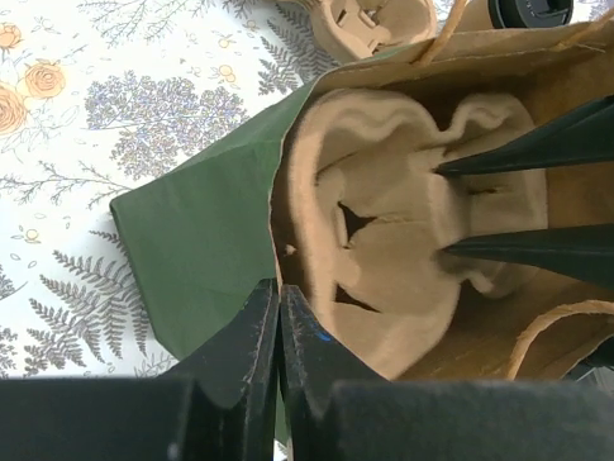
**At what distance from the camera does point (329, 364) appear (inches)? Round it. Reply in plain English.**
Point (329, 364) lies at roughly 3 in from the camera.

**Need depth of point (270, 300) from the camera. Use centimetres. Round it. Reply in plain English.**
The distance between the lens and point (270, 300) is 12 cm.

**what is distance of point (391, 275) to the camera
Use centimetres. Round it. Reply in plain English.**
Point (391, 275) lies at roughly 22 cm from the camera.

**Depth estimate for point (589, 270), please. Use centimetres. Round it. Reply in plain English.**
Point (589, 270) sits 19 cm from the camera.

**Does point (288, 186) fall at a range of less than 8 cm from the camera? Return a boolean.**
False

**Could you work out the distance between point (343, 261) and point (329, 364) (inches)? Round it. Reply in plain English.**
Straight-line distance, point (343, 261) to point (329, 364): 6 in.

